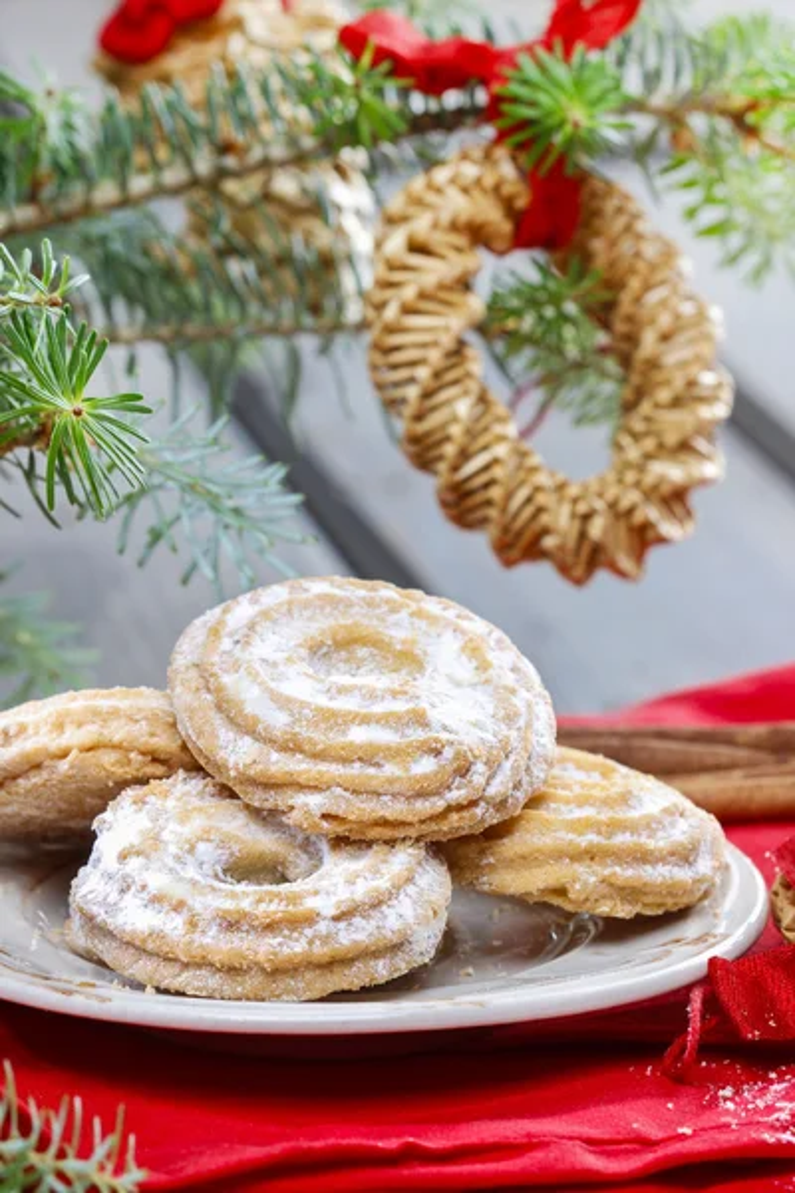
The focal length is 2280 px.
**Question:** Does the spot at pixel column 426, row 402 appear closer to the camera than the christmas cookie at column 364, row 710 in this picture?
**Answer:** Nope.

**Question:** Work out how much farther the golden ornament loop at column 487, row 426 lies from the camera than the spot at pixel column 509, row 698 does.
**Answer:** 95 millimeters.

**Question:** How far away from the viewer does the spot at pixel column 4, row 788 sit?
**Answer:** 361 millimeters.

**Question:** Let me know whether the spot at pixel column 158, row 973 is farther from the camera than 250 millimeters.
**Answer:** Yep.

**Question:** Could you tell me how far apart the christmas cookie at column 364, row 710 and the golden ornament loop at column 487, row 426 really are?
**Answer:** 120 millimeters.

